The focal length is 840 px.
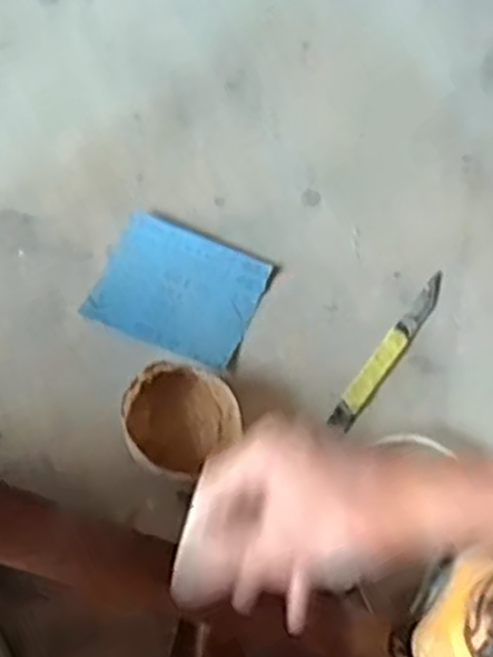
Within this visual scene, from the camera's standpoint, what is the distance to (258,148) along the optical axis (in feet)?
2.64

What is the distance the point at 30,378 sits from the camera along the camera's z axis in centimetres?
71.0

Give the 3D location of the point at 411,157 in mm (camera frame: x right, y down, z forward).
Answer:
(156, -164, 800)

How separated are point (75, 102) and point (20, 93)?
0.185 ft

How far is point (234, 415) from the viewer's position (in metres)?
0.70

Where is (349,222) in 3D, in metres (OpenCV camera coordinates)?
(0.095, -0.098, 0.776)

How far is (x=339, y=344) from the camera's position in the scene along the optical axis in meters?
0.73

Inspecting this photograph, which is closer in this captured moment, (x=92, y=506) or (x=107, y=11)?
(x=92, y=506)

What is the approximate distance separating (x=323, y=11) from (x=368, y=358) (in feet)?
1.24

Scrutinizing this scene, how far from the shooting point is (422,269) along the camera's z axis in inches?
29.81

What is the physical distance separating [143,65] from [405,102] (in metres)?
0.26

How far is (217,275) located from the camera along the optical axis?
2.443 feet

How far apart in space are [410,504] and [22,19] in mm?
679

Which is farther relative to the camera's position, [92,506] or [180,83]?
[180,83]

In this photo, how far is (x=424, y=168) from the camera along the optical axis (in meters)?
0.79

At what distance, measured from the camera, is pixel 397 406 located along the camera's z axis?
0.72m

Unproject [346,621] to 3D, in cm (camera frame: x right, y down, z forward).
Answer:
(7.3, 21.3, 63.1)

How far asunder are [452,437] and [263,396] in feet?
0.52

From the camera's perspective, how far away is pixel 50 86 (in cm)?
81.9

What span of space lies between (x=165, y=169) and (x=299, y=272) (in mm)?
164
